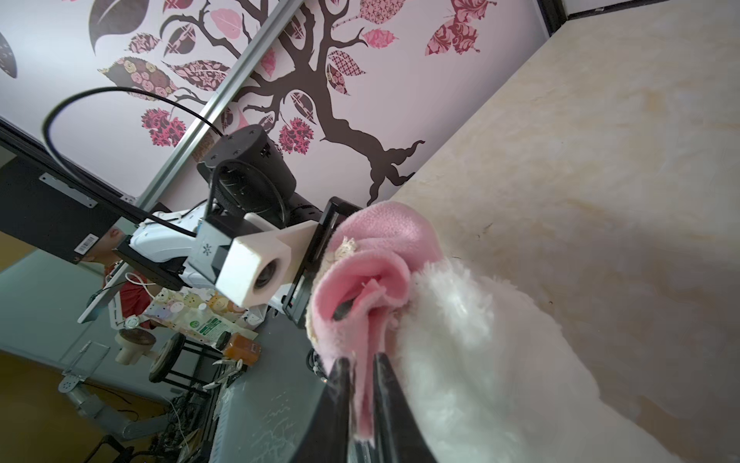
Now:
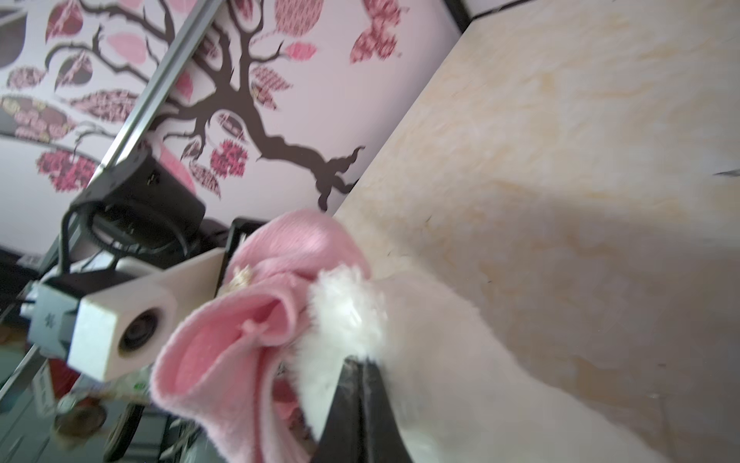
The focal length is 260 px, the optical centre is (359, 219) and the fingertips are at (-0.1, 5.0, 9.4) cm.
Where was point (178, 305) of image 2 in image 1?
[291, 260]
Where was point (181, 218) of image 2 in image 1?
[279, 189]
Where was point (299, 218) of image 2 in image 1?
[393, 210]
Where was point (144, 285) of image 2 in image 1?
[272, 238]
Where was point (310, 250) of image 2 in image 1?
[406, 238]
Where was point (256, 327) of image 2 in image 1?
[380, 287]
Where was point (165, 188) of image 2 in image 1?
[272, 162]
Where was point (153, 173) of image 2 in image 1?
[265, 147]
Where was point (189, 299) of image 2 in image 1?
[294, 258]
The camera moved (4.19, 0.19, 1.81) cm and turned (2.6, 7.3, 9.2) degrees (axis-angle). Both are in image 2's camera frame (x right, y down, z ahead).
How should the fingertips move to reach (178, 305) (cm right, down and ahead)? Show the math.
Same point in image 1: (291, 260)
Lens distortion: small
Corrected for the turn = (291, 260) rotated by (-2.6, -7.3, -9.2) degrees = (262, 288)
Parallax in x = 262 − 178 = 84 px
Pixels from centre = 262 − 359 = -97 px
Depth = (focal length × move right − pixels from centre × move ahead) / parallax = (260 × 4.19 − (-97) × 1.81) / 84 = (1089.4 − (-175.57)) / 84 = 1264.97 / 84 = 15.1 cm
Right of the camera ≈ -10.5 cm
Down from the camera ≈ 4.7 cm
Offset = (right, down, depth) − fingertips = (-10.5, 4.7, 15.1) − (-0.1, 5.0, 9.4) = (-10.4, -0.3, 5.7) cm
Would the fingertips close on that exact spot? no
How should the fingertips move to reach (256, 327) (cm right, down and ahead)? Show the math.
Same point in image 1: (380, 287)
Lens distortion: small
Corrected for the turn = (380, 287) rotated by (-2.6, -7.3, -9.2) degrees = (359, 298)
Parallax in x = 359 − 256 = 103 px
Pixels from centre = 359 − 359 = 0 px
Depth = (focal length × move right − pixels from centre × move ahead) / parallax = (260 × 4.19 − 0 × 1.81) / 103 = (1089.4 − 0) / 103 = 1089.4 / 103 = 10.6 cm
Right of the camera ≈ -4.2 cm
Down from the camera ≈ 4.1 cm
Offset = (right, down, depth) − fingertips = (-4.2, 4.1, 10.6) − (-0.1, 5.0, 9.4) = (-4.1, -0.9, 1.2) cm
Would the fingertips close on that exact spot? no
